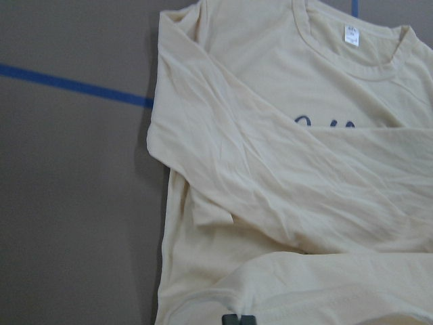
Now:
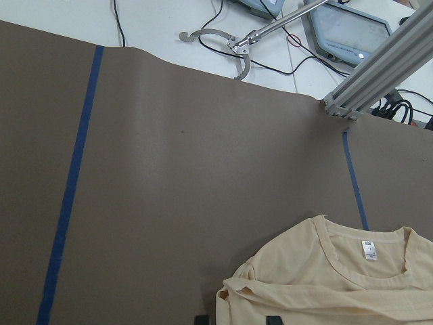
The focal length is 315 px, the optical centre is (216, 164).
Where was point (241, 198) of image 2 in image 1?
out of view
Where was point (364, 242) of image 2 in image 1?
[347, 27]
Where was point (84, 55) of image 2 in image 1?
out of view
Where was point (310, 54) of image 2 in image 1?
out of view
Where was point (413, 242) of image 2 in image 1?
[408, 42]
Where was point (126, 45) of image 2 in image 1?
out of view
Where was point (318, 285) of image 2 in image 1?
[279, 45]
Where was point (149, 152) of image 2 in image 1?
out of view
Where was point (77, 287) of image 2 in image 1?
out of view
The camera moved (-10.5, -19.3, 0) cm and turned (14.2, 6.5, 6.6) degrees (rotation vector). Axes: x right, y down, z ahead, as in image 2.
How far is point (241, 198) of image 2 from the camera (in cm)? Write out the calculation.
In image 1: out of view, so can't triangulate
Estimated depth ≈ 40.3 cm
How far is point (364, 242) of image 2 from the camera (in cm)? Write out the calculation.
In image 1: (347, 27)
Lens distortion: small
Corrected for the turn = (347, 27) rotated by (-14.2, -6.5, -6.6) degrees = (288, 105)
Shift in y = 105 - 242 = -137 px
Pixels from centre = 105 - 164 = -59 px
Depth = (focal length * move down - pixels from centre * move ahead) / shift = (315 * (-19.3) - (-59) * 0) / (-137) = (-6079.5 - 0) / (-137) = -6079.5 / (-137) = 44.4 cm
